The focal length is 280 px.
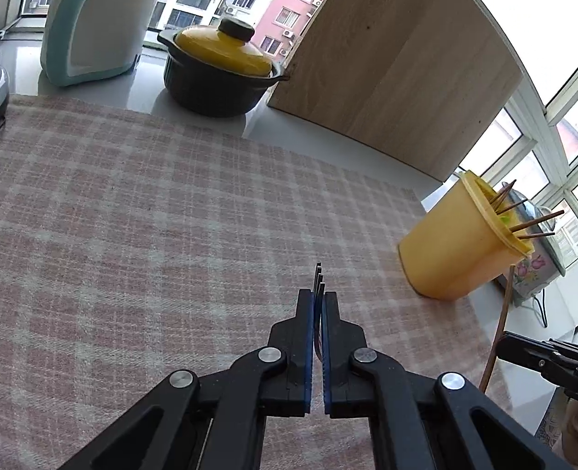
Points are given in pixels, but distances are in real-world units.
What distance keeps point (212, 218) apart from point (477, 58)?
0.633m

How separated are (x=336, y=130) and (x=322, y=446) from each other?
514 mm

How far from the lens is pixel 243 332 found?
20.0 cm

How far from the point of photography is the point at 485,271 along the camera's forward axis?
0.921 ft

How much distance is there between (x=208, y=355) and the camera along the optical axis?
0.177 m

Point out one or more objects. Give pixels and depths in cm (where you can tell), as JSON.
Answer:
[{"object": "metal fork", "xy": [319, 276]}, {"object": "yellow lid", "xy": [220, 51], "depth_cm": 28.5}, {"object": "holder", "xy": [457, 245], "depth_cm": 27.5}, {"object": "wooden board", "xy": [397, 56], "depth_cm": 42.0}, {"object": "pink checked cloth", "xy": [154, 222], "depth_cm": 21.7}]

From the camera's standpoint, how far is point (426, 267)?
0.314 m

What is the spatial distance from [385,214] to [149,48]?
0.513 m

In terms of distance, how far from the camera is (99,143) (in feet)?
0.753

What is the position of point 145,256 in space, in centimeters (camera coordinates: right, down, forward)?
(-11.0, 1.7, 19.6)

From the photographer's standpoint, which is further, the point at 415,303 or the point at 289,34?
the point at 289,34

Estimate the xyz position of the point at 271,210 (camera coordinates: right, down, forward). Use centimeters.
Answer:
(-1.8, -2.5, 29.6)

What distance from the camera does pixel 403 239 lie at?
37.0cm

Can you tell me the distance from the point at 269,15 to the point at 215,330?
0.553m

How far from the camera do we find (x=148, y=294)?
0.594 feet

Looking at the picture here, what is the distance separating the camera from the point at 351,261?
1.009ft

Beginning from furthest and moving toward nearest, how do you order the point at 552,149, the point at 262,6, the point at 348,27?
the point at 552,149 > the point at 262,6 > the point at 348,27

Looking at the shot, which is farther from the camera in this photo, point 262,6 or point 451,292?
point 262,6
